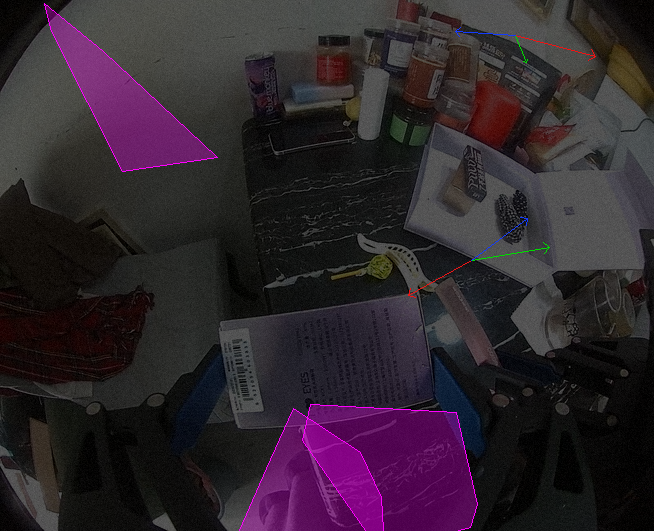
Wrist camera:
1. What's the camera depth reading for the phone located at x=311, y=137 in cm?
about 39.1 cm
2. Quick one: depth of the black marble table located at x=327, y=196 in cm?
about 33.7 cm
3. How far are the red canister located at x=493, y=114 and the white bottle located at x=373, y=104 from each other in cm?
about 23.2 cm
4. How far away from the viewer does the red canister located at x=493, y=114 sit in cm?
about 31.2 cm
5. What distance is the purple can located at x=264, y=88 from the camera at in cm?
about 35.7 cm
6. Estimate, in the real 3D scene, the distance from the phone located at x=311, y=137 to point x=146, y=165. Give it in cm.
about 40.5 cm
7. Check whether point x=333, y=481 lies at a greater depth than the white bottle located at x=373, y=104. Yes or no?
no
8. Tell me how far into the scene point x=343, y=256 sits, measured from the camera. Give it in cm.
about 29.7 cm
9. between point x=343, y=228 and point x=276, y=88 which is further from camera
point x=276, y=88
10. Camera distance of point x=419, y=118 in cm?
about 34.2 cm
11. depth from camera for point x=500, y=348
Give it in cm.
about 24.9 cm
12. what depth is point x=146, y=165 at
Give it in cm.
about 44.3 cm
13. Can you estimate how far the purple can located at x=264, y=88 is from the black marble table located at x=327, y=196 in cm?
about 26.3 cm
